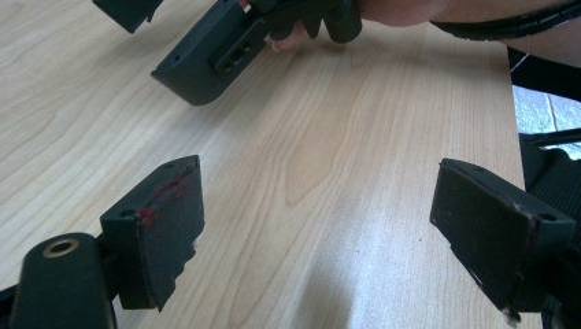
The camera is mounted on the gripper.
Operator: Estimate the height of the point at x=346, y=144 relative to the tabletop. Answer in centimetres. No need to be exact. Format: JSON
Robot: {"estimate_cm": 0}
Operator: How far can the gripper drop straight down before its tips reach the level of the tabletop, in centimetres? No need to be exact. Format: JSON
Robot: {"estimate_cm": 3}
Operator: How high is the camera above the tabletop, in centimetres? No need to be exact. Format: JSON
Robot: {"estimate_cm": 13}
